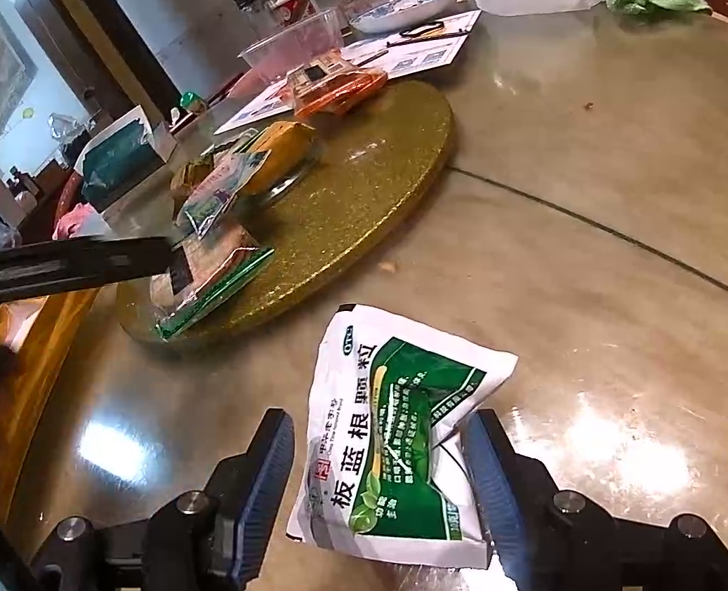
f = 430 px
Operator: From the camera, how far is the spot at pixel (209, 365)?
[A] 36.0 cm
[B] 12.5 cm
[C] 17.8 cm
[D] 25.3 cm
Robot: [D] 25.3 cm
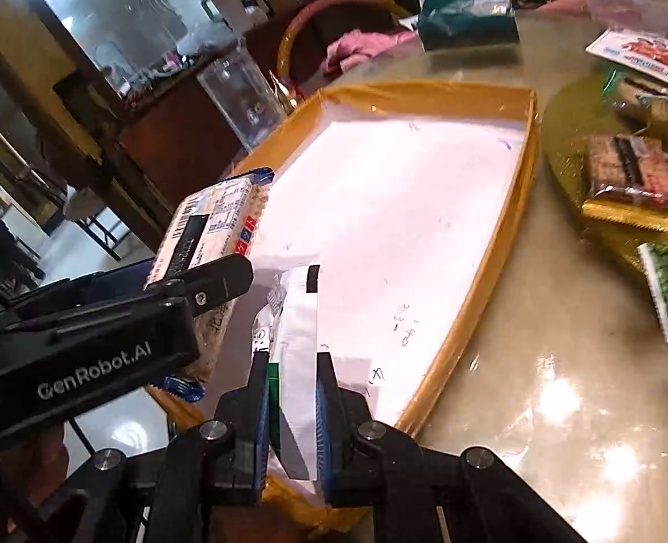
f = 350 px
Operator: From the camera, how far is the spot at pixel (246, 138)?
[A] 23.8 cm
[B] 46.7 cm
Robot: [B] 46.7 cm
